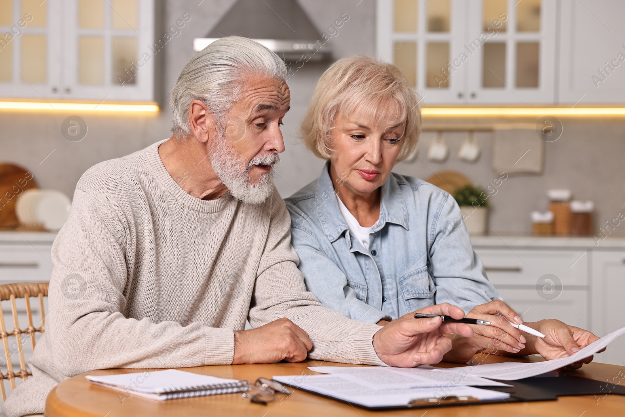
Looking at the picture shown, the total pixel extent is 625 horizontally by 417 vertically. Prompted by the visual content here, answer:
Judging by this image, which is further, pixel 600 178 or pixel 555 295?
pixel 600 178

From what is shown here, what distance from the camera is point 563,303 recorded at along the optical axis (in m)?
3.08

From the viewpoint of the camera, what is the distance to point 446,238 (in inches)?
64.0

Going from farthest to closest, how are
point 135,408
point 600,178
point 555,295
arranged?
point 600,178 > point 555,295 > point 135,408

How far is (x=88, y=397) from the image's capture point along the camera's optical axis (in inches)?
34.0

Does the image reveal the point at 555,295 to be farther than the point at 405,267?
Yes

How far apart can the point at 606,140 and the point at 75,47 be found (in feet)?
10.4

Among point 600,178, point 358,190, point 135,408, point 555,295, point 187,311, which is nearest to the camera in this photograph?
point 135,408

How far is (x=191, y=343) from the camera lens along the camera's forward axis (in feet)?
3.62

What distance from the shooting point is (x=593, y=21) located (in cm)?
333

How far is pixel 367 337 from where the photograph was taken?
119 centimetres

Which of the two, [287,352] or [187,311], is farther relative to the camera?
[187,311]

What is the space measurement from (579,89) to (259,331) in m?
2.84

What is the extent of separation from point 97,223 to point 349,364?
0.58 meters

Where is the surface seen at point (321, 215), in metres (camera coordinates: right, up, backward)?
(0.03, -0.02, -1.66)

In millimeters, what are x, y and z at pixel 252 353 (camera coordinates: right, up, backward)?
(-114, -274, -1143)

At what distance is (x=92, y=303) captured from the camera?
1.10 metres

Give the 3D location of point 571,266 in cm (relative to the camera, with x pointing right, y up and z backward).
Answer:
(132, -29, -307)

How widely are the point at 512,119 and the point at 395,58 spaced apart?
2.85 ft

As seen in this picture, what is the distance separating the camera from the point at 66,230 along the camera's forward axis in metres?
1.22

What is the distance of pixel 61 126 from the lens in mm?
3707

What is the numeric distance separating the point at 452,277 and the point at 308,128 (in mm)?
597

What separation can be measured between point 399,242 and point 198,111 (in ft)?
2.09
